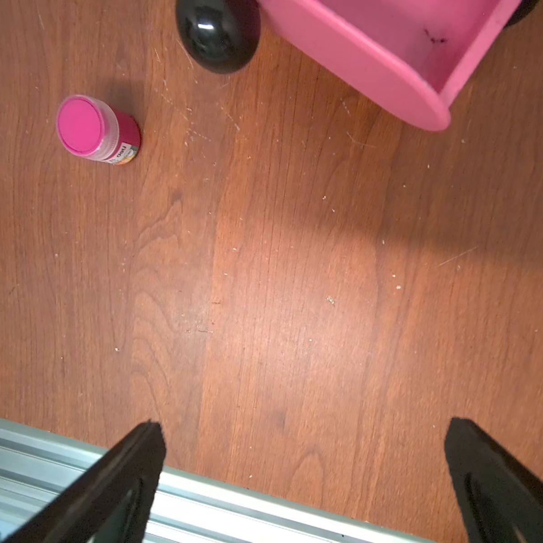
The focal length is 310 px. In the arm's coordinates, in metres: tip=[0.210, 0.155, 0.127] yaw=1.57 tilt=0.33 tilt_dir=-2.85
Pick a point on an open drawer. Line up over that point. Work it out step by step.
Open drawer: pixel (380, 56)
Where the gripper would land: (327, 318)
Offset right in the picture ≈ 0.019 m
Offset up in the picture ≈ 0.107 m
Picture right, in the arm's axes = (cos(yaw), sin(yaw)) = (cos(1.57), sin(1.57)) = (0.001, 1.000)
Picture up, in the arm's axes = (-sin(yaw), cos(yaw)) = (-1.000, 0.001)
Move = offset right × picture right + offset up × picture up = 0.019 × (0.001, 1.000) + 0.107 × (-1.000, 0.001) = (-0.107, 0.019) m
Target = tip + move = (0.210, 0.155) + (-0.107, 0.019) = (0.103, 0.174) m
Distance to move = √((-0.107)² + 0.019²) = 0.109 m
Lined up already (within 0.02 m)? 0.109 ≥ 0.02, so no
